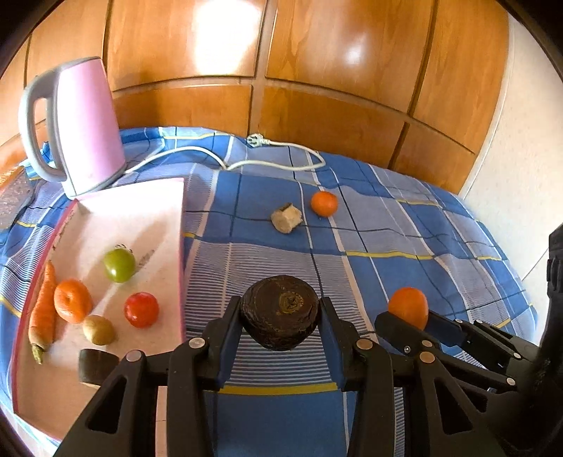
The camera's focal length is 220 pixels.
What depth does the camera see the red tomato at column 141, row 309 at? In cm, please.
13.7cm.
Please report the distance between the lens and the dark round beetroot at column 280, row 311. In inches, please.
4.1in.
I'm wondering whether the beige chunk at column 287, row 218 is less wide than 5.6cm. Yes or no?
Yes.
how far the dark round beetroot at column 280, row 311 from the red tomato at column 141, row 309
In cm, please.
11.2cm.
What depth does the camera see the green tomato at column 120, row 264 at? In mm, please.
157mm.
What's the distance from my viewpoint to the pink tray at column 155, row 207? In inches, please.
9.8in.
